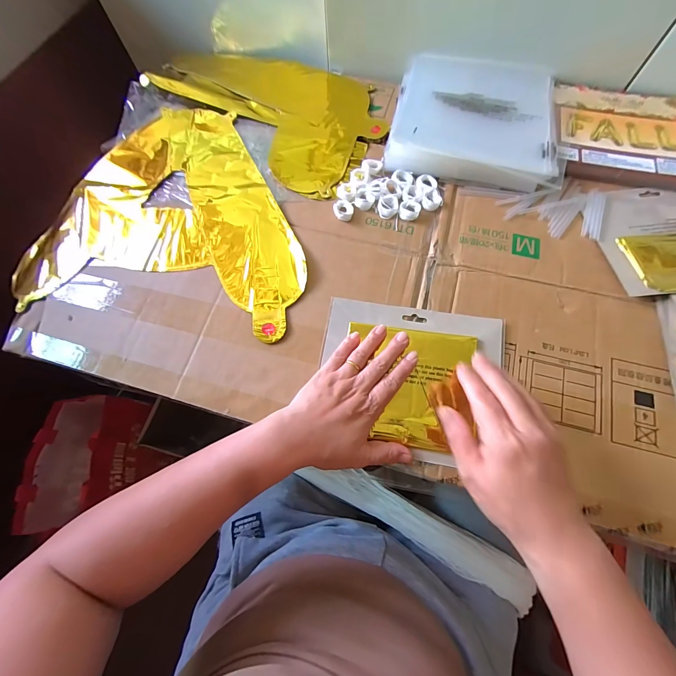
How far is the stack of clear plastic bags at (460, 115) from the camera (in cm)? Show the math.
Endpoints: (383, 156), (557, 156)
Physical span: about 25.0 cm
Span in the image = 557 - 383 = 174 px
Focal length: about 320 px
Distance from the camera = focal length * physical span / span in the image = 320 * 25.0 / 174 = 46.0 cm
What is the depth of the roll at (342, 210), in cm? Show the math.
Endpoints: (344, 199), (344, 221)
Physical span: about 2.9 cm
Span in the image = 221 - 199 = 22 px
Distance from the camera = focal length * physical span / span in the image = 320 * 2.9 / 22 = 42.2 cm
